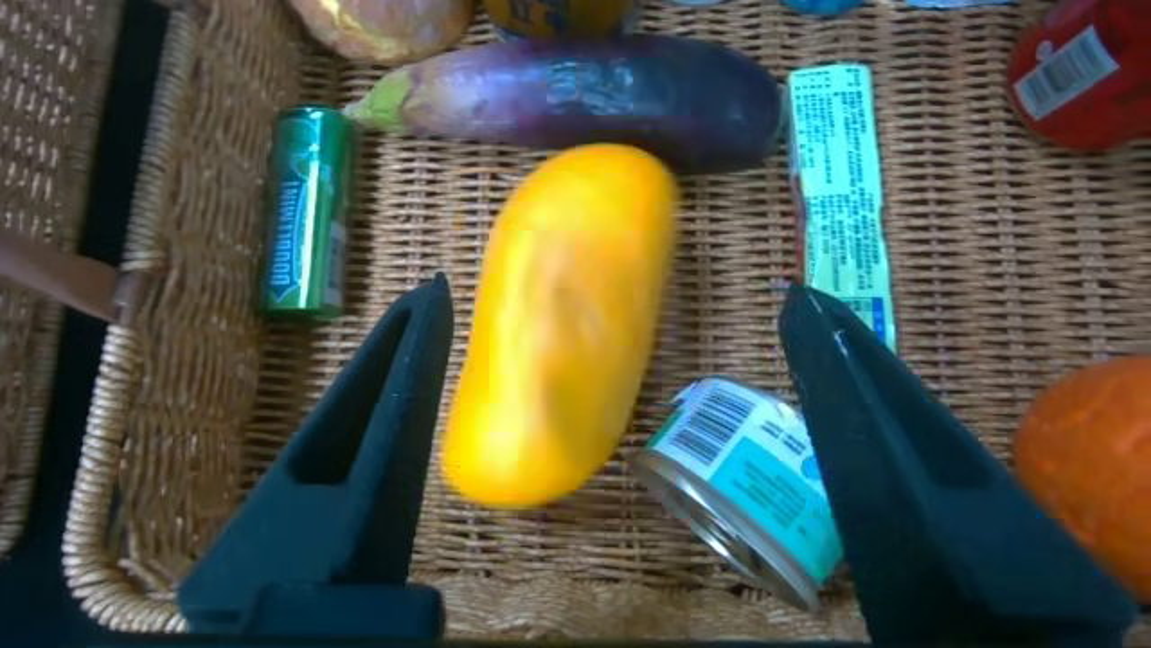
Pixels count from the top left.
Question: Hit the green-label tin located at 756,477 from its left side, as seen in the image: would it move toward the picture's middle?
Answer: no

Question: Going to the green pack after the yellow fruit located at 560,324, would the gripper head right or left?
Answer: left

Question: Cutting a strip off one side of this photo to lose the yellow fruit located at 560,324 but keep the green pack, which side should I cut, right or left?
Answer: right

